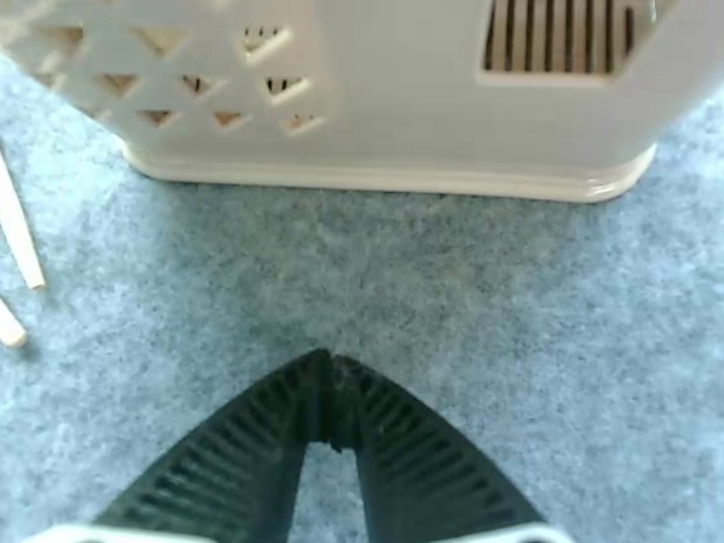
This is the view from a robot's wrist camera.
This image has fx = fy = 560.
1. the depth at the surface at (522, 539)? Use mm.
75 millimeters
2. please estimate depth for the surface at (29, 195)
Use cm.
16.0 centimeters
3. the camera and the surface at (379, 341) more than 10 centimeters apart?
yes
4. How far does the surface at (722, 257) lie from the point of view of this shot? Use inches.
5.5 inches
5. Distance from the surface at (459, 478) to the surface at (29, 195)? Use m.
0.141 meters
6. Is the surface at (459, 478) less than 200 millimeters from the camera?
yes
